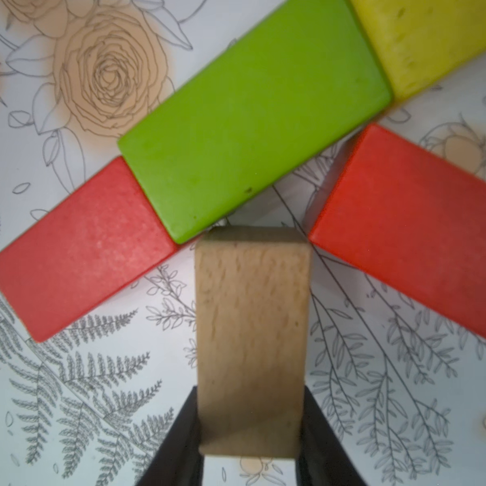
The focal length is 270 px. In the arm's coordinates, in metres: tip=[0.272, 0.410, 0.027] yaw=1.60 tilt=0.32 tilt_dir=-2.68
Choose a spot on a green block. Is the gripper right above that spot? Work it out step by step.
Green block: at (297, 83)
Spot straight below the gripper: (247, 399)
Gap right in the picture ≈ 0.013 m
Gap up in the picture ≈ 0.090 m
Picture right, in the arm's axes = (cos(yaw), sin(yaw)) = (cos(1.60), sin(1.60)) = (-0.029, 1.000)
Picture up, in the arm's axes = (-sin(yaw), cos(yaw)) = (-1.000, -0.029)
Move = gap right * picture right + gap up * picture up = 0.013 * (-0.029, 1.000) + 0.090 * (-1.000, -0.029) = (-0.090, 0.010) m
New position = tip + move = (0.272, 0.410) + (-0.090, 0.010) = (0.182, 0.420) m
Length of the move = sqrt((-0.090)^2 + 0.010^2) = 0.091 m
Lined up (within 0.02 m)? 0.091 >= 0.02, so no
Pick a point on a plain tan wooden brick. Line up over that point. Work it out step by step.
Plain tan wooden brick: at (254, 264)
Spot straight below the gripper: (247, 399)
Gap right in the picture ≈ 0.003 m
Gap up in the picture ≈ 0.050 m
Picture right, in the arm's axes = (cos(yaw), sin(yaw)) = (cos(1.60), sin(1.60)) = (-0.029, 1.000)
Picture up, in the arm's axes = (-sin(yaw), cos(yaw)) = (-1.000, -0.029)
Move = gap right * picture right + gap up * picture up = 0.003 * (-0.029, 1.000) + 0.050 * (-1.000, -0.029) = (-0.050, 0.002) m
New position = tip + move = (0.272, 0.410) + (-0.050, 0.002) = (0.222, 0.412) m
Length of the move = sqrt((-0.050)^2 + 0.002^2) = 0.050 m
Lined up before the move (within 0.02 m)? 0.050 >= 0.02, so no
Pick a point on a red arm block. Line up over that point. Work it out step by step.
Red arm block: at (100, 240)
Spot straight below the gripper: (247, 399)
Gap right in the picture ≈ -0.040 m
Gap up in the picture ≈ 0.053 m
Picture right, in the arm's axes = (cos(yaw), sin(yaw)) = (cos(1.60), sin(1.60)) = (-0.029, 1.000)
Picture up, in the arm's axes = (-sin(yaw), cos(yaw)) = (-1.000, -0.029)
Move = gap right * picture right + gap up * picture up = -0.040 * (-0.029, 1.000) + 0.053 * (-1.000, -0.029) = (-0.052, -0.042) m
New position = tip + move = (0.272, 0.410) + (-0.052, -0.042) = (0.220, 0.368) m
Length of the move = sqrt((-0.052)^2 + (-0.042)^2) = 0.067 m
Lined up before the move (within 0.02 m)? 0.067 >= 0.02, so no
